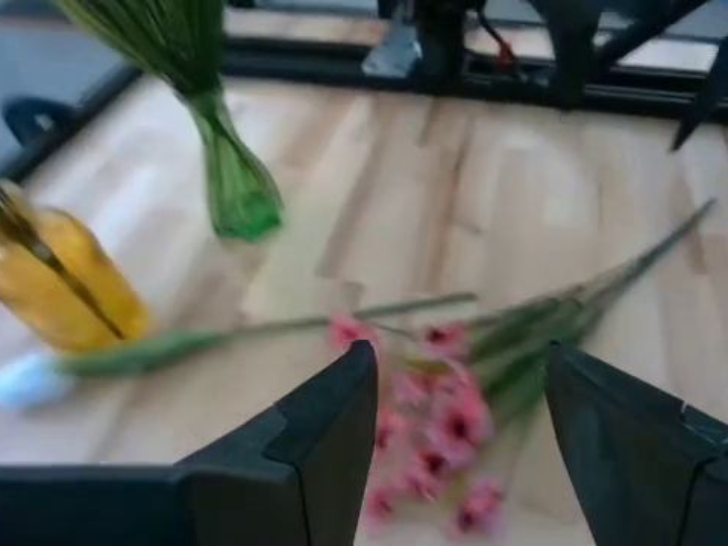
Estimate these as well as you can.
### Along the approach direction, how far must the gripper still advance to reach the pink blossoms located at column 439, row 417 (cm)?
13.6 centimeters

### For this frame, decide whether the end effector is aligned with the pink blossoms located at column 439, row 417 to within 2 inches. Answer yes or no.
no

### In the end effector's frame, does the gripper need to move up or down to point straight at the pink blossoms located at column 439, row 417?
down

